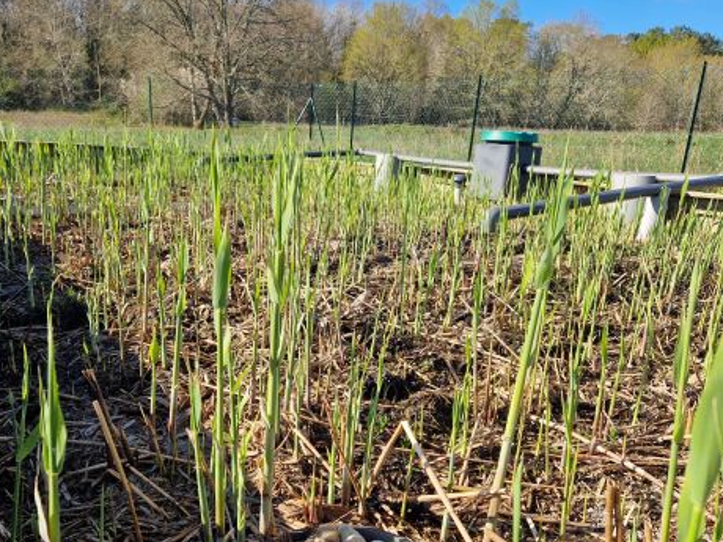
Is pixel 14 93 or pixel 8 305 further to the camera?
pixel 14 93

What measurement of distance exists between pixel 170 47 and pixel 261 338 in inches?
736

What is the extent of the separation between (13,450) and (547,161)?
996cm

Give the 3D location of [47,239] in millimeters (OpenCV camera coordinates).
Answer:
(-1470, -148, 2664)

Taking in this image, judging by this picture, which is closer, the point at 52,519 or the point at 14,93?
the point at 52,519

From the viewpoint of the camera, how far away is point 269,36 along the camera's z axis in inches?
701

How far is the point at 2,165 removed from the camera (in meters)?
2.28

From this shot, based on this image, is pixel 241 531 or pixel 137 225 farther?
pixel 137 225

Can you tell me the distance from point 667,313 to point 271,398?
154 cm

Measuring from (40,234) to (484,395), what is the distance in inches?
90.0

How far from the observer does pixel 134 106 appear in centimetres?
1871

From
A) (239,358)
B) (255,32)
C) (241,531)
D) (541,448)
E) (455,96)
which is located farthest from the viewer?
(255,32)

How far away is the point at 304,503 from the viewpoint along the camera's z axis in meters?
1.03

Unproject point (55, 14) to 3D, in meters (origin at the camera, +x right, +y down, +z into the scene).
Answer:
(-13.88, -11.61, 26.24)

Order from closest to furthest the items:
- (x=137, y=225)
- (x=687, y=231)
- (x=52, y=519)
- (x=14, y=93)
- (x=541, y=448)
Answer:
(x=52, y=519) < (x=541, y=448) < (x=687, y=231) < (x=137, y=225) < (x=14, y=93)

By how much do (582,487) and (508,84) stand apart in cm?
1511

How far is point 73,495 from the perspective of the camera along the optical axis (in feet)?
3.45

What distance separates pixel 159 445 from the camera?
1193 millimetres

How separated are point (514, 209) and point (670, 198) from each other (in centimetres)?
161

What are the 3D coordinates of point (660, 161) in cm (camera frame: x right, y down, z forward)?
(439, -161, 904)

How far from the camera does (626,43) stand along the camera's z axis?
40.9 m

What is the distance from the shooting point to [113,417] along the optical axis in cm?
131

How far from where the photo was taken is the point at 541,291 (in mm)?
766
